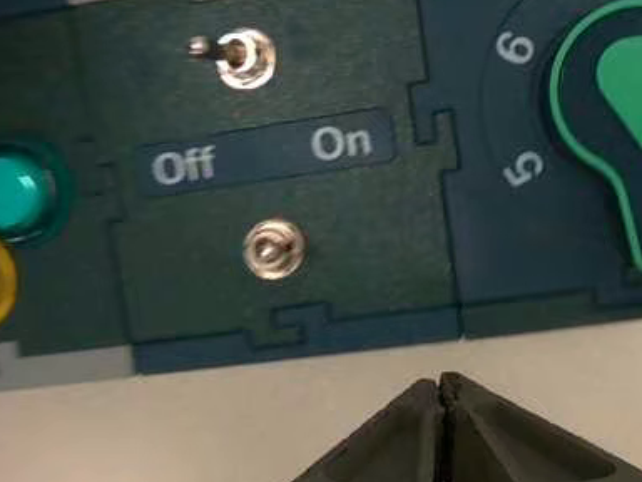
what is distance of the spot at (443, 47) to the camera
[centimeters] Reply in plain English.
Its depth is about 19.0 cm.
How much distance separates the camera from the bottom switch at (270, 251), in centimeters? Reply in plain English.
Looks like 20.5 cm.
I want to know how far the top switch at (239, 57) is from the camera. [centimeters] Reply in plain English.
The top switch at (239, 57) sits about 20.1 cm away.
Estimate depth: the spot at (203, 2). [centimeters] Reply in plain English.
Close to 20.4 cm.
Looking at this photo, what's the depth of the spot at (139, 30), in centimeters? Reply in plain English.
It's roughly 20.9 cm from the lens.
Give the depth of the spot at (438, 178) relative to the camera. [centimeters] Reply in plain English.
I'd estimate 19.3 cm.
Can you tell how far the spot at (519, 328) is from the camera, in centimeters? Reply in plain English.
About 19.1 cm.
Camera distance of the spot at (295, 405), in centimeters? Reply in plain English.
The camera is 29.3 cm from the spot at (295, 405).
